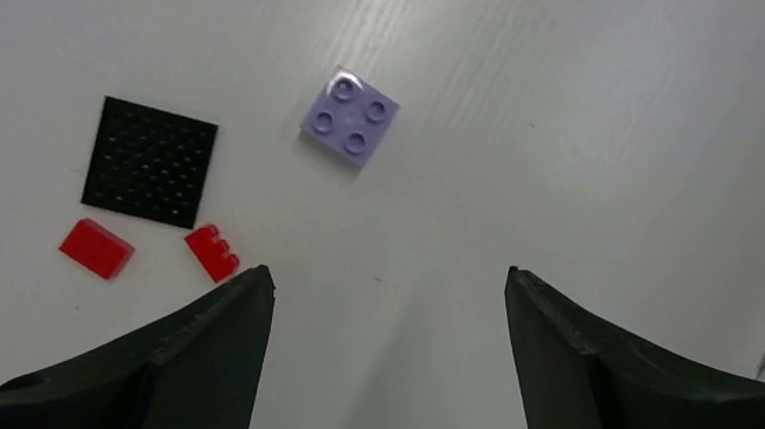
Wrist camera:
Looking at a see-through print of this image from behind, is the square purple lego at column 349, row 118 to the left or right of the black tile at column 152, row 153? left
Sorting detections by x descending, would the black tile at column 152, row 153 come before or after an object sitting exactly at the image centre? after
